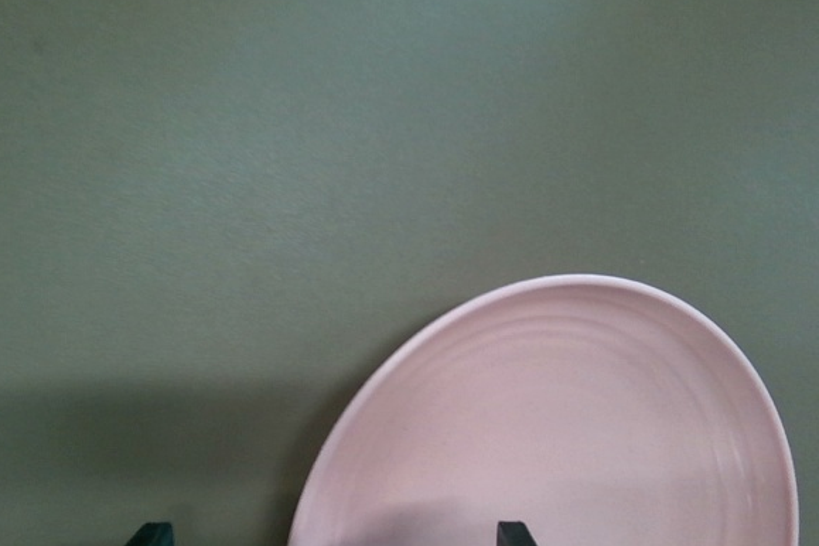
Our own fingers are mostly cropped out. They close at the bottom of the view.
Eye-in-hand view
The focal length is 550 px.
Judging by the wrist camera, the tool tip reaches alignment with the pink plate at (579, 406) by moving up.
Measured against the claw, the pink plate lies right.
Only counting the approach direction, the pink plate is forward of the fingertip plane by 5 centimeters.
